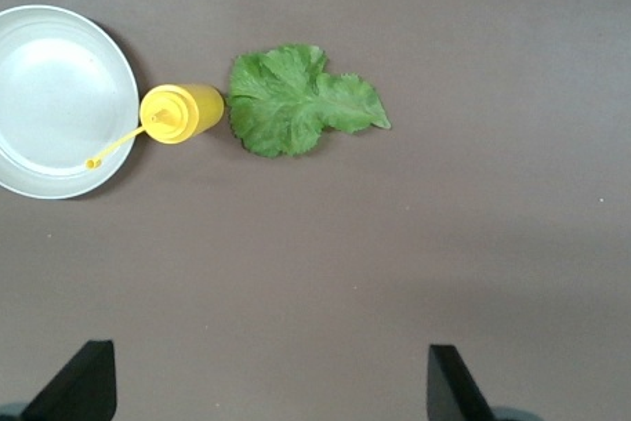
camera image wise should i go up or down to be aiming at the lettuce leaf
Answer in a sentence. Nudge it up.
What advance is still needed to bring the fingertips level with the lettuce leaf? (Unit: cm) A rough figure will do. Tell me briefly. Roughly 40 centimetres.
